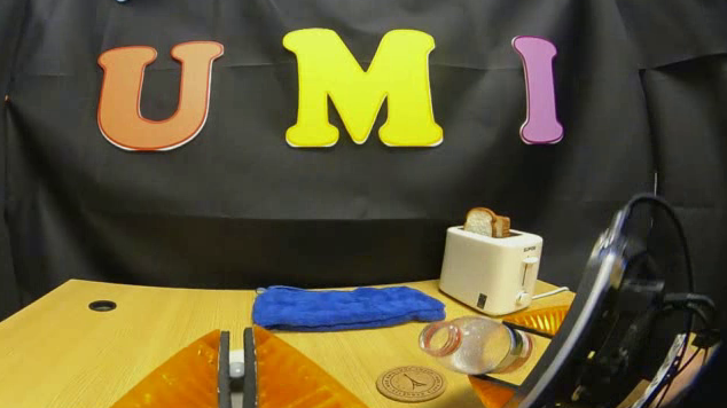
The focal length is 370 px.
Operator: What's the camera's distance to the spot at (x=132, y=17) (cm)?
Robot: 66.0
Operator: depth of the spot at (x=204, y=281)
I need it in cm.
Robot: 71.0
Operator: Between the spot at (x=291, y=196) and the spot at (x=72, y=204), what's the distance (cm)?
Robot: 50.3
